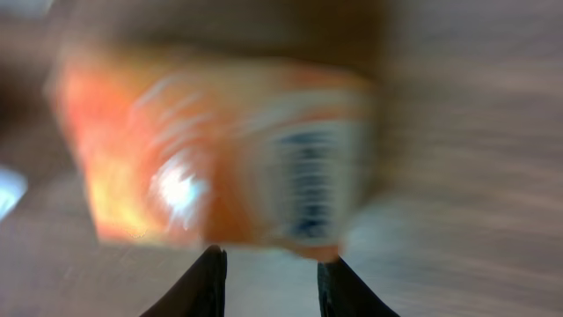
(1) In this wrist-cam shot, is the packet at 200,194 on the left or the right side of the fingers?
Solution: left
